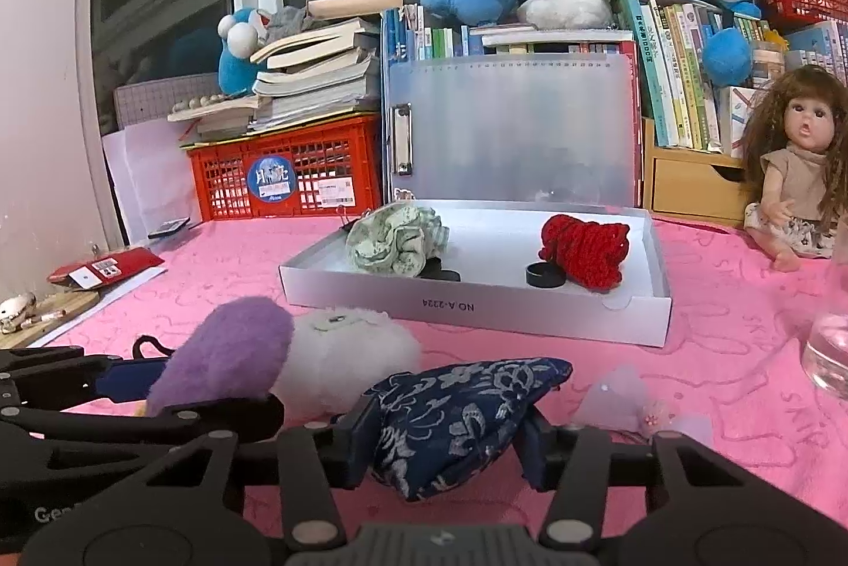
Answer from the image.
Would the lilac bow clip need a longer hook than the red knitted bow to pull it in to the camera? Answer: No
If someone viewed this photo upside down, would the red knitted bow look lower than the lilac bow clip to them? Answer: Yes
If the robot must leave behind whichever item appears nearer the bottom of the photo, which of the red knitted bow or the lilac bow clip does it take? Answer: The red knitted bow
